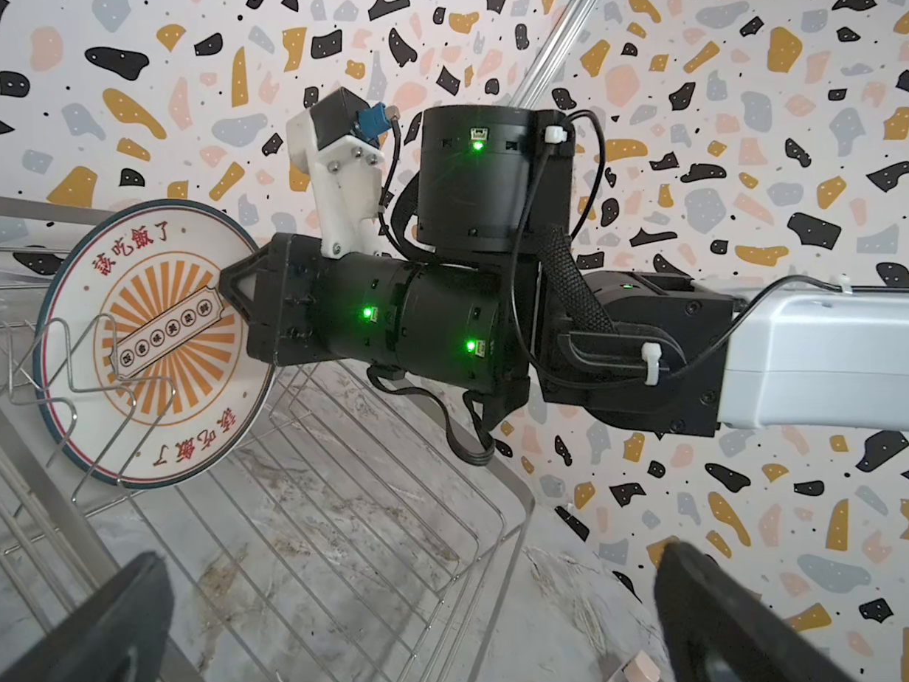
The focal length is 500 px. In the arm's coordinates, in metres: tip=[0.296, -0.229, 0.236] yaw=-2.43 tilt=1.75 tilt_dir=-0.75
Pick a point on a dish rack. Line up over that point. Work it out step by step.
Dish rack: at (339, 545)
Going straight down, the gripper lands: below the picture
Offset right in the picture: about 0.062 m
Offset up in the picture: about 0.271 m
Picture right, in the arm's axes = (cos(yaw), sin(yaw)) = (cos(-2.43), sin(-2.43)) = (-0.757, -0.653)
Picture up, in the arm's axes = (-sin(yaw), cos(yaw)) = (0.653, -0.757)
Move = offset right * picture right + offset up * picture up = 0.062 * (-0.757, -0.653) + 0.271 * (0.653, -0.757) = (0.130, -0.246) m
New position = tip + move = (0.296, -0.229) + (0.130, -0.246) = (0.426, -0.475) m
Distance to move = sqrt(0.130^2 + (-0.246)^2) = 0.278 m
Already lined up (within 0.02 m)? 0.278 >= 0.02, so no
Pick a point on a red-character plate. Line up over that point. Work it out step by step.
Red-character plate: at (142, 361)
Going straight down, the gripper lands: below the picture
Offset right in the picture: about -0.129 m
Offset up in the picture: about 0.241 m
Picture right, in the arm's axes = (cos(yaw), sin(yaw)) = (cos(-2.43), sin(-2.43)) = (-0.757, -0.653)
Picture up, in the arm's axes = (-sin(yaw), cos(yaw)) = (0.653, -0.757)
Move = offset right * picture right + offset up * picture up = -0.129 * (-0.757, -0.653) + 0.241 * (0.653, -0.757) = (0.255, -0.098) m
New position = tip + move = (0.296, -0.229) + (0.255, -0.098) = (0.551, -0.327) m
Distance to move = sqrt(0.255^2 + (-0.098)^2) = 0.273 m
Already lined up (within 0.02 m)? 0.273 >= 0.02, so no
